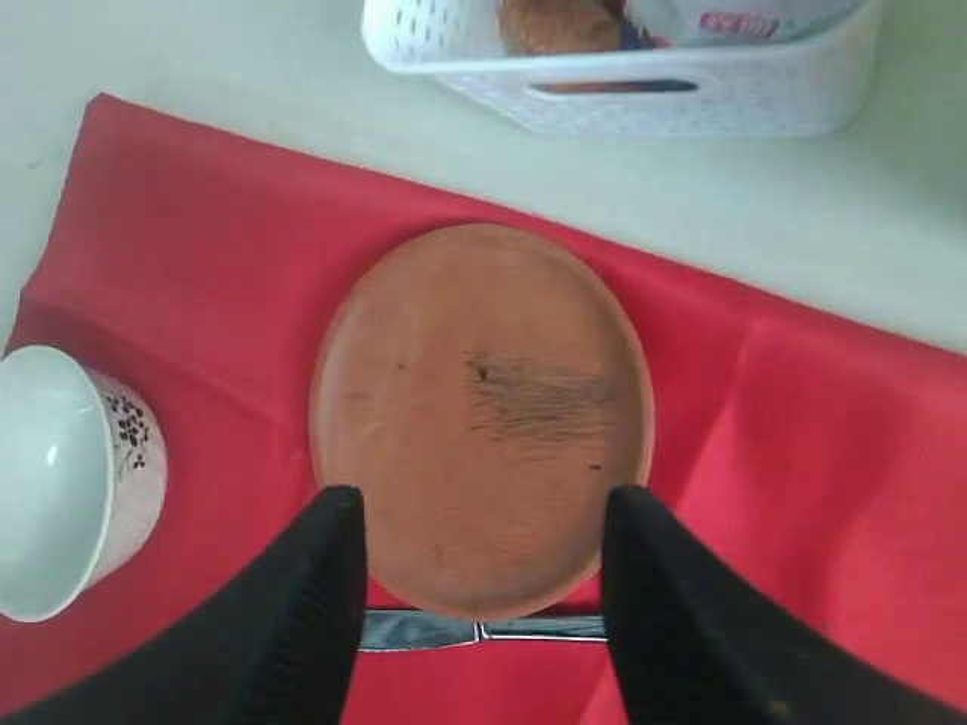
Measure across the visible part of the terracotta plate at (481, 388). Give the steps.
Actual size ~ 15.0 cm
Opposite edges: (387, 588), (568, 252)
Size in the image = sqrt((568 - 387)**2 + (588 - 252)**2) = 382 px
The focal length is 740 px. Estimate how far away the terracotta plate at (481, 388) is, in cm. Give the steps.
Distance from the camera = focal length * actual size / size in the image = 740 * 15.0 / 382 = 29.1 cm
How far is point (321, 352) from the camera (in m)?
0.322
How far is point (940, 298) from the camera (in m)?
0.227
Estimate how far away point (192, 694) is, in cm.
6.4
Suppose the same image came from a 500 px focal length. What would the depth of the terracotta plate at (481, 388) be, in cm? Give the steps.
Distance from the camera = focal length * actual size / size in the image = 500 * 15.0 / 382 = 19.6 cm
